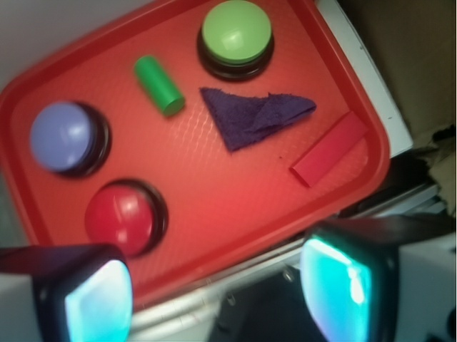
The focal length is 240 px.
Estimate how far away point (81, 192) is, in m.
0.27
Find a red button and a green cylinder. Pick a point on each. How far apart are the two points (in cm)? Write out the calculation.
Red button: pixel (119, 215), depth ≈ 22.7 cm
Green cylinder: pixel (158, 85), depth ≈ 25.0 cm
Difference across the image ≈ 14.0 cm
Depth difference = 25.0 - 22.7 = 2.3 cm
Straight-line distance = sqrt(difference across the image^2 + depth difference^2) = sqrt(14.0^2 + 2.3^2) = 14.2 cm
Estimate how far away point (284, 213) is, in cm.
25.9
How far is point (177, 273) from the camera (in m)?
0.26
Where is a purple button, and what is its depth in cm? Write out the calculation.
Location: (62, 133)
Edge pixels: (37, 160), (85, 112)
Apparent size = sqrt((85 - 37)^2 + (160 - 112)^2) = 68 px
Actual size ≈ 7.5 cm
Distance from the camera = focal length * actual size / apparent size = 240 * 7.5 / 68 = 26.5 cm
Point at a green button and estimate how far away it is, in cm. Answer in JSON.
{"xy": [237, 26], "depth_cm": 24.3}
